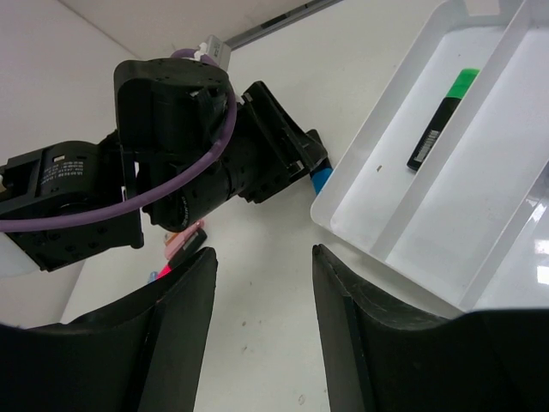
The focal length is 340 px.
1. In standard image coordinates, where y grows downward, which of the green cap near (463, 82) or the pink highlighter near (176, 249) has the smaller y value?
the green cap
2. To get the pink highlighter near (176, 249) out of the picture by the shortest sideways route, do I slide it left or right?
left
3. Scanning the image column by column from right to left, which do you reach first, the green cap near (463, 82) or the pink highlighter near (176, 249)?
the green cap
